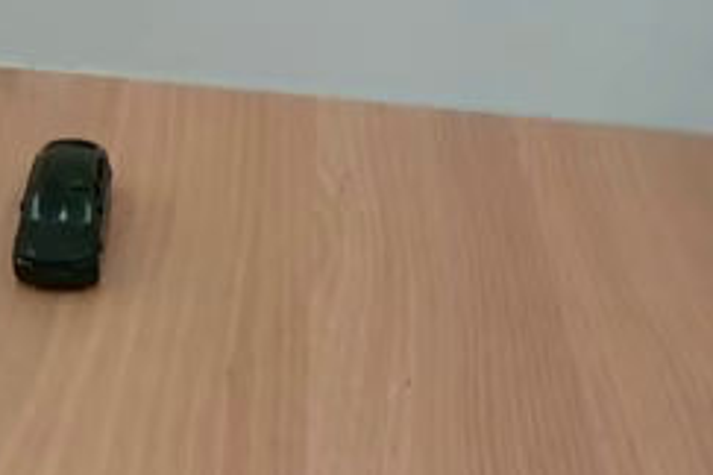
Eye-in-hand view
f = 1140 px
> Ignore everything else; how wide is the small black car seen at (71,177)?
around 2.8 centimetres
